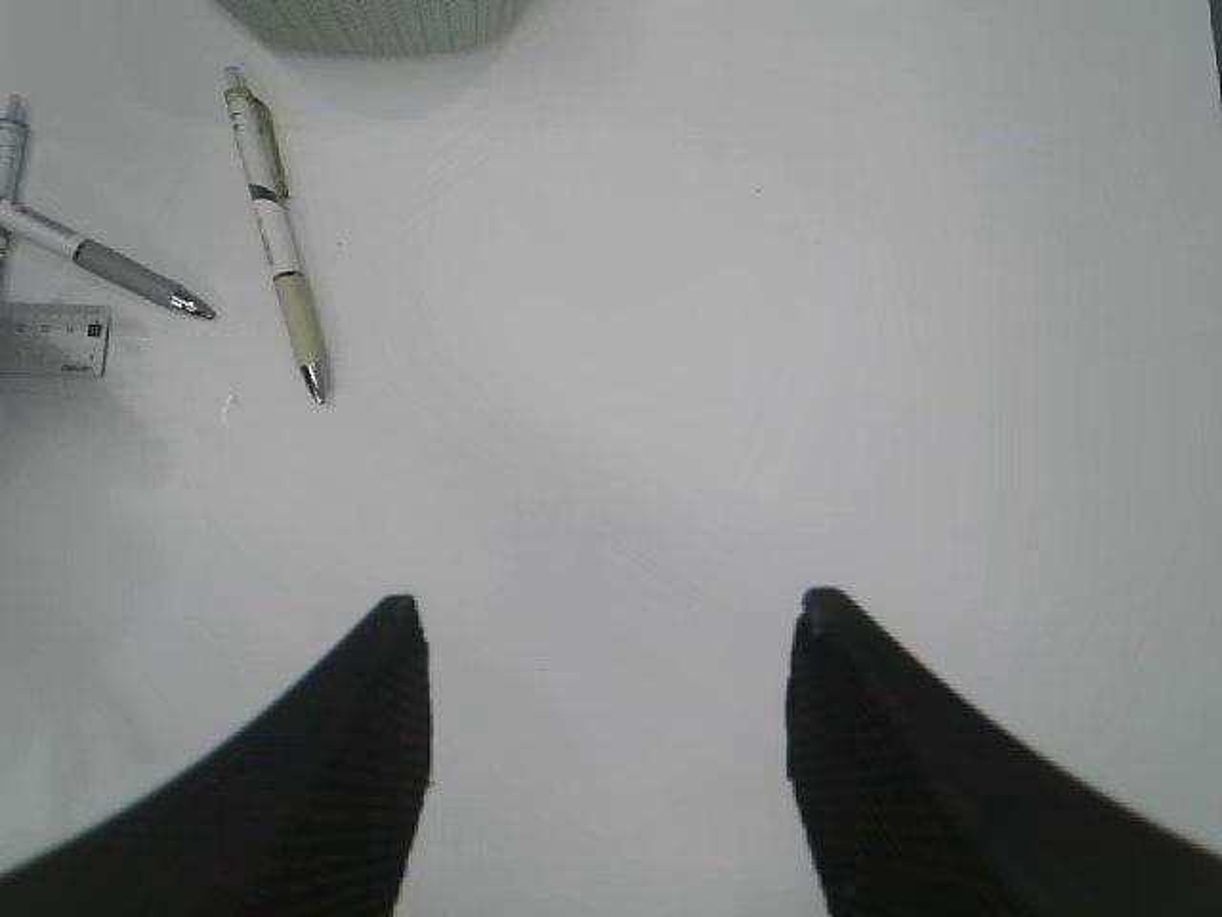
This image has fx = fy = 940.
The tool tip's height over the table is 27.5 cm.
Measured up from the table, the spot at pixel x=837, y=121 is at 0.0 cm.
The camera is 39.8 cm above the table.
